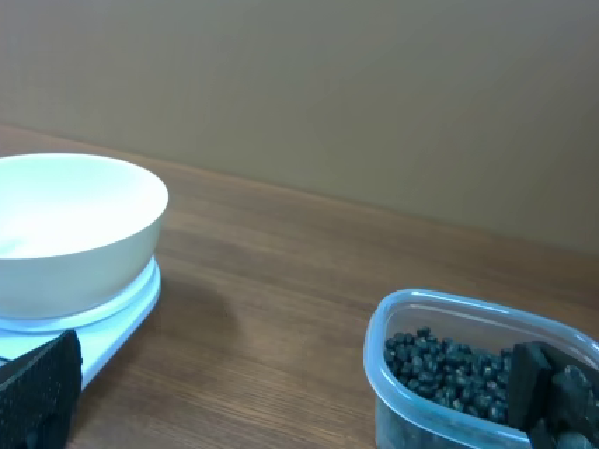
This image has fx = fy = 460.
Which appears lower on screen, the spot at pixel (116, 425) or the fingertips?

the spot at pixel (116, 425)

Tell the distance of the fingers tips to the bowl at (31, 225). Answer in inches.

14.6

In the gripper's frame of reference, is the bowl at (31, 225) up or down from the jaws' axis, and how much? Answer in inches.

down by 4.4

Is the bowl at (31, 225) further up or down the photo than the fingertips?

up

